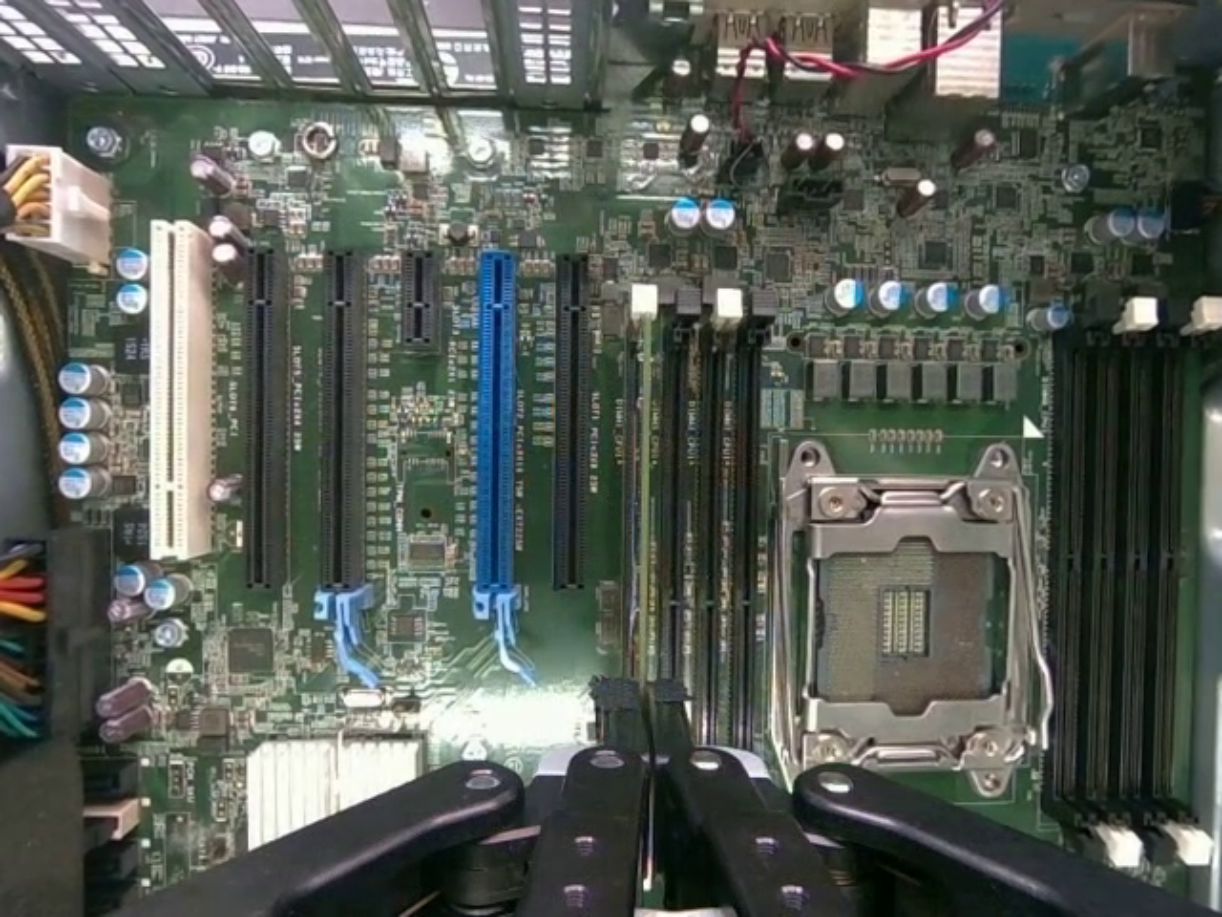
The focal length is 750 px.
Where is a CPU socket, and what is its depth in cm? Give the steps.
Pixel: (905, 660)
Opposite edges: (909, 769), (914, 477)
Apparent size = √((914 − 909)² + (769 − 477)²) = 292 px
Real size ≈ 8.3 cm
Distance from the camera = focal length × real size / apparent size = 750 × 8.3 / 292 = 21.3 cm
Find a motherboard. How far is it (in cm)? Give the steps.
Pixel: (499, 409)
Opposite edges: (65, 494), (1192, 484)
Apparent size = √((1192 − 65)² + (494 − 484)²) = 1127 px
Real size ≈ 31.6 cm
Distance from the camera = focal length × real size / apparent size = 750 × 31.6 / 1127 = 21.0 cm
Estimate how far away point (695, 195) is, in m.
0.212
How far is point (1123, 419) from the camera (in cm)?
21.7
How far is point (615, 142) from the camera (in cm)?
21.0
